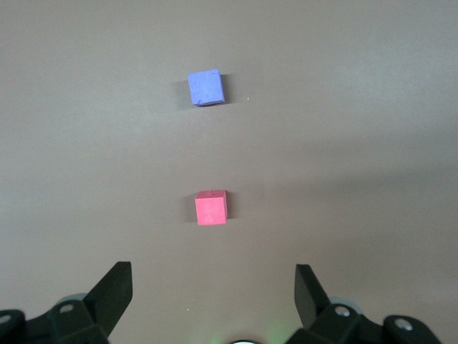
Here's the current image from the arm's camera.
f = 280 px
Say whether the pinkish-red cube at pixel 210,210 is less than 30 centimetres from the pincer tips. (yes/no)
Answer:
No
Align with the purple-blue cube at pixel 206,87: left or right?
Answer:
Left, no doubt.
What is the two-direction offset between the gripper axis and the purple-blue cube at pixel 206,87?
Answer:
Shift 3.8 centimetres left and 19.7 centimetres up.
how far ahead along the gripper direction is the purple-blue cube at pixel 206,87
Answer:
39.0 centimetres from the fingertips.
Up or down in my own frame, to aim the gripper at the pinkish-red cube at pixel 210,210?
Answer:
Go down.
